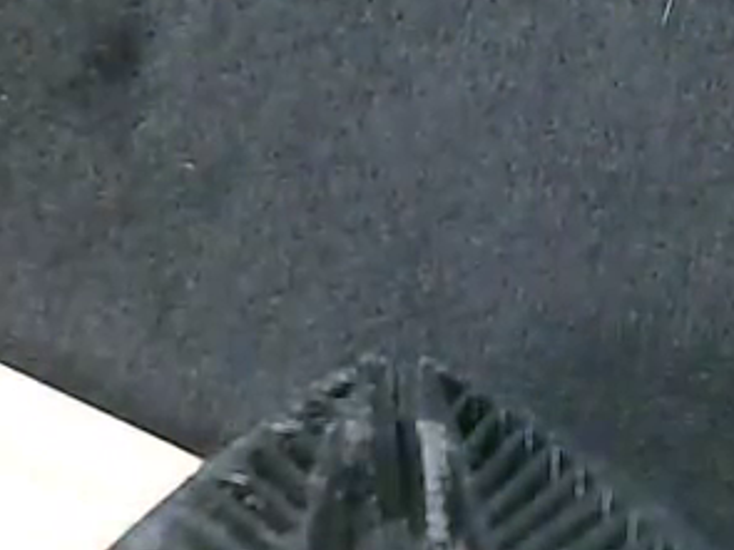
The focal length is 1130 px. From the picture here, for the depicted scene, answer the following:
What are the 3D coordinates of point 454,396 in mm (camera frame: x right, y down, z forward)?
(9, 13, 123)

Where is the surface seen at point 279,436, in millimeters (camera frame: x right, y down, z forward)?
(-9, 16, 115)

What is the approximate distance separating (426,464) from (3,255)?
7.4cm

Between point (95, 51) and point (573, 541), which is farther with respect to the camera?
point (95, 51)

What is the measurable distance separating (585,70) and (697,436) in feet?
0.185

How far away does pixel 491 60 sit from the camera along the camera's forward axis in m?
0.165

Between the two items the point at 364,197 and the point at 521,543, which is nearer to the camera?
the point at 521,543

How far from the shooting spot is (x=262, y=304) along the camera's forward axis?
0.530ft

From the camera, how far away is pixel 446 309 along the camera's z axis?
16.2cm

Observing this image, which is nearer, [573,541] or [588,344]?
[573,541]

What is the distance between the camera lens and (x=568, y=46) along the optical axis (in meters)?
0.166

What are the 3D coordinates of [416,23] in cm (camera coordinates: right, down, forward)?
(0.7, -3.7, 16.6)

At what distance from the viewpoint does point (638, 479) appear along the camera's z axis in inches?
6.32

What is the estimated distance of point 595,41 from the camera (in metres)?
0.166

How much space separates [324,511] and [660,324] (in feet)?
0.245

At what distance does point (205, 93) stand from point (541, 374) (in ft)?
0.206

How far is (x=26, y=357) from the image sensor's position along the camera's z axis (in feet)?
0.525

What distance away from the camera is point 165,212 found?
162 mm

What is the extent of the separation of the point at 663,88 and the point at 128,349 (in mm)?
86

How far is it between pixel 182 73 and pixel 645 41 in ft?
0.224

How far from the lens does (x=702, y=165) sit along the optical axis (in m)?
0.165
